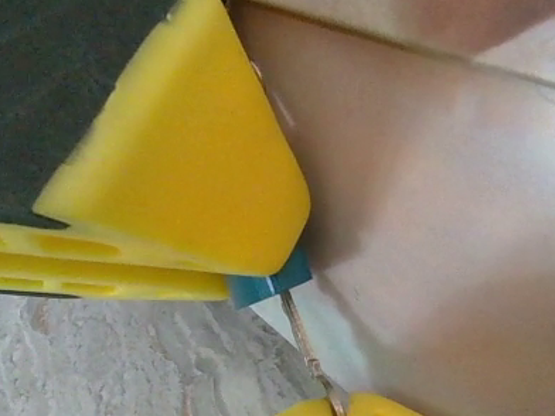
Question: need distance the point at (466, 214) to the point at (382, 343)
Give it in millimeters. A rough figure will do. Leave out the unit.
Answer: 33

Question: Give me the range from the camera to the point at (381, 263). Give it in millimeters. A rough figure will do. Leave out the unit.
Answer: 89

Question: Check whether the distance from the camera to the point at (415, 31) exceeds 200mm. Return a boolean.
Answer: False

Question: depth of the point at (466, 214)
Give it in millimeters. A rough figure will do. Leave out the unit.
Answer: 71

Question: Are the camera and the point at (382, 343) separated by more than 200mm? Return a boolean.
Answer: False

